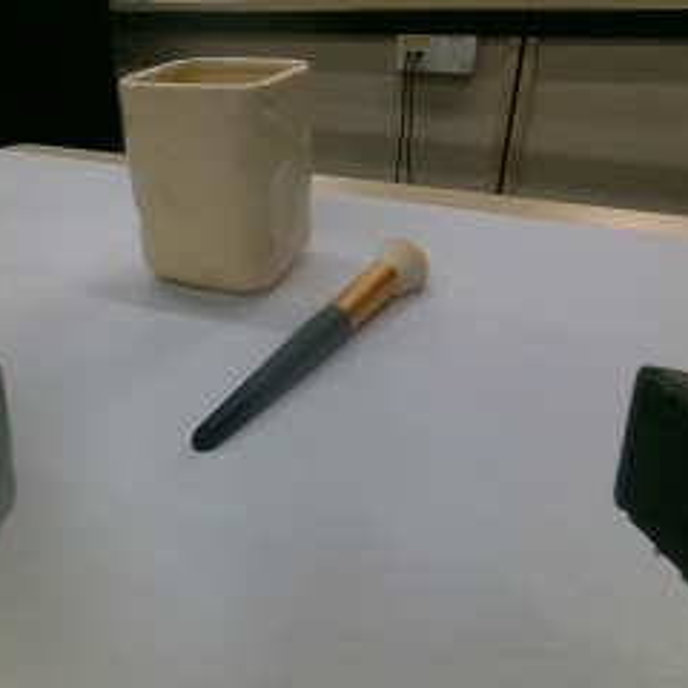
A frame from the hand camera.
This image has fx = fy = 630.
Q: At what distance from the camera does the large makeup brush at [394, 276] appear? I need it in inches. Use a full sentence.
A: From where the picture was taken, the large makeup brush at [394, 276] is about 12.5 in away.
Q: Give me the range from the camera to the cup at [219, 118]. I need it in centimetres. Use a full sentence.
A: The cup at [219, 118] appears at a camera distance of 28.5 cm.
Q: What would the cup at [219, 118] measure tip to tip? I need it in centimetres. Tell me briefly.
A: Lengthwise, the cup at [219, 118] comes in at around 13.5 cm.
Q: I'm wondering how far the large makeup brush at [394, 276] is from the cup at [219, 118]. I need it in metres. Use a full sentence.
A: From the cup at [219, 118] to the large makeup brush at [394, 276] it is 0.116 m.
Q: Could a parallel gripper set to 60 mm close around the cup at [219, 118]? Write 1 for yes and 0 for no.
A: 0
